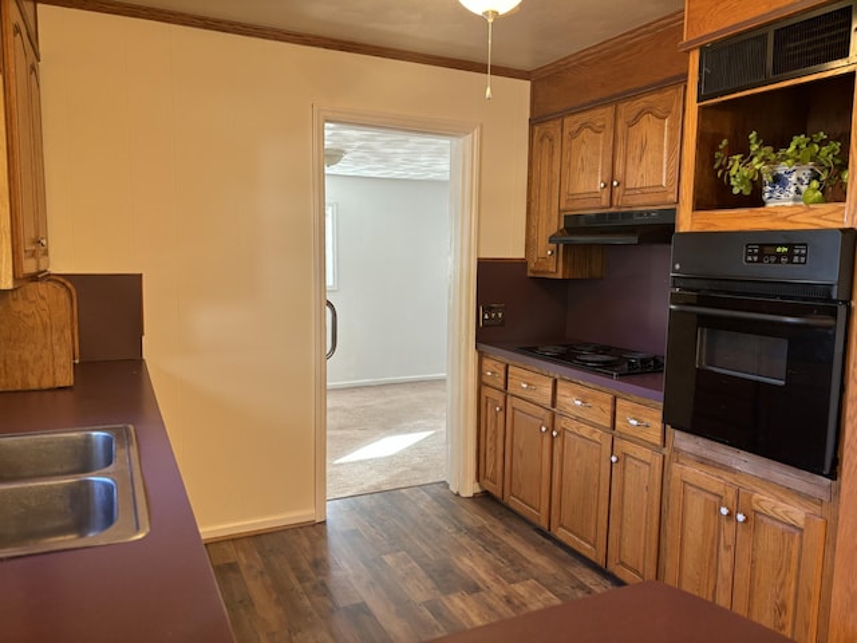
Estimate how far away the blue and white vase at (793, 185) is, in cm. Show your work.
Endpoints: (766, 180), (815, 179)
True span ≈ 15.2 cm
Span in the image = √((815 − 766)² + (180 − 179)²) = 49 px
Focal length ≈ 650 px
Distance = focal length × true span / span in the image = 650 × 15.2 / 49 = 201.6 cm
